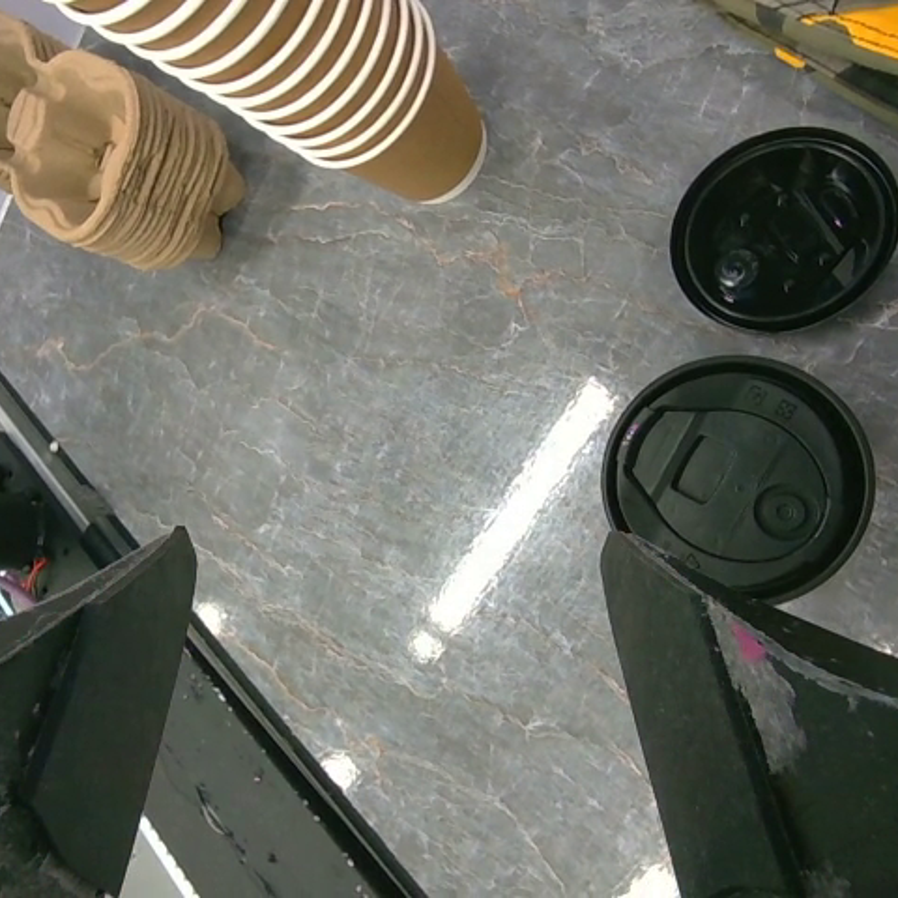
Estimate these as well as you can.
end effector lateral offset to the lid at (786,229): right: 17 centimeters
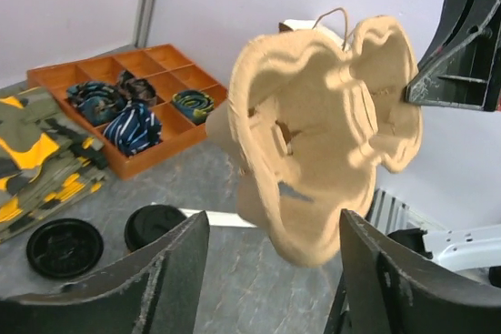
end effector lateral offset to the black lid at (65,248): left: 29 centimeters
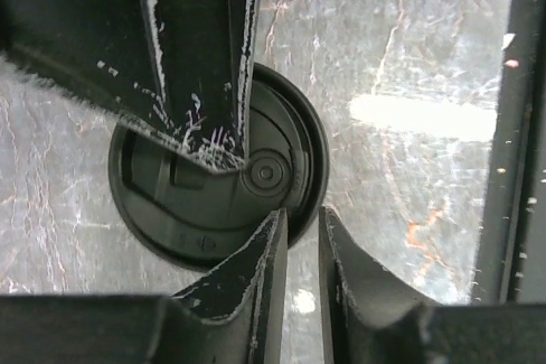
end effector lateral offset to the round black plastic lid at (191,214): left: 4 centimeters
